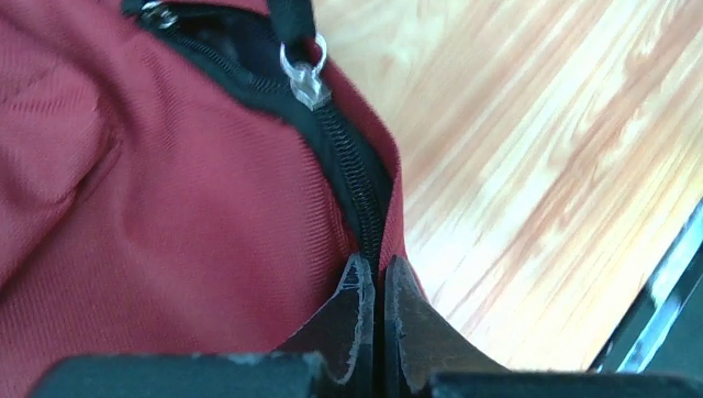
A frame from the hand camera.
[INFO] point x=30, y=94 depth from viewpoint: 16.2 centimeters
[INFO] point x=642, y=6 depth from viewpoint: 26.0 centimeters
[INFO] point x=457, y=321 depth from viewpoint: 21.1 centimeters
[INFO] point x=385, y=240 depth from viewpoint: 13.7 centimeters
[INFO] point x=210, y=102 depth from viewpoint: 17.3 centimeters
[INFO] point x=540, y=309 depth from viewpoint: 21.8 centimeters
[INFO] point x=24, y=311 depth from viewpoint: 15.4 centimeters
